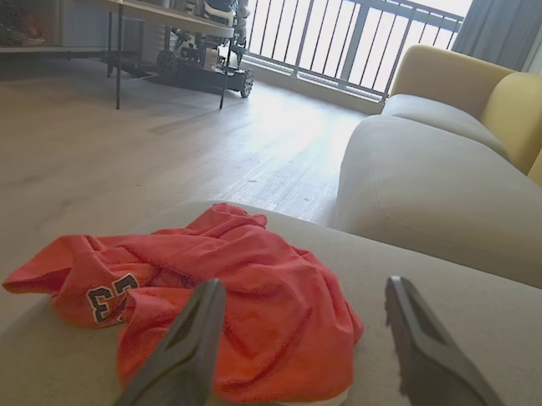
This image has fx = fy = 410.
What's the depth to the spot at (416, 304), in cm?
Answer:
9 cm
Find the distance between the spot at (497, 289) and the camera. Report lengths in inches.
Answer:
17 in
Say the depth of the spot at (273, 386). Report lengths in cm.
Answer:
24 cm
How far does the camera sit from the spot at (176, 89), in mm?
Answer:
2774 mm
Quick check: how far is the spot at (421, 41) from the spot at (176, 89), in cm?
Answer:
222 cm
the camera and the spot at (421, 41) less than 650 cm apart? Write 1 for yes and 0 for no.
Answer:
1
